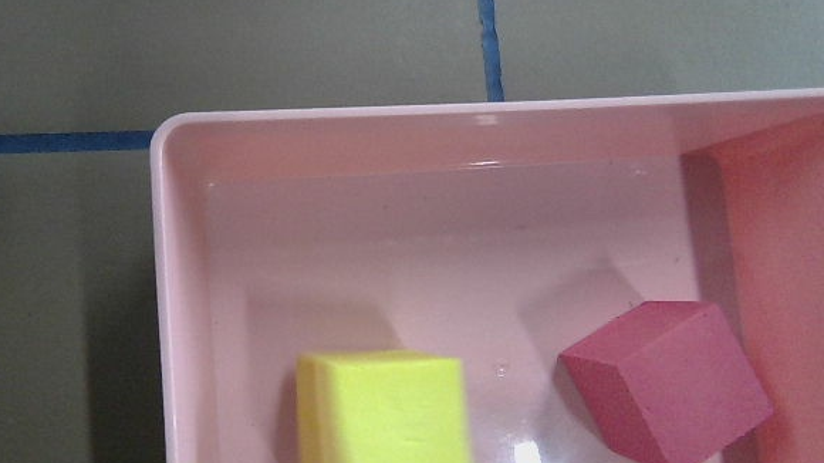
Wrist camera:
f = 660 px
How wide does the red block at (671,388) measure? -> Around 8.2 centimeters.
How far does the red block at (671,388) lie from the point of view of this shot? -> Around 31.1 centimeters.
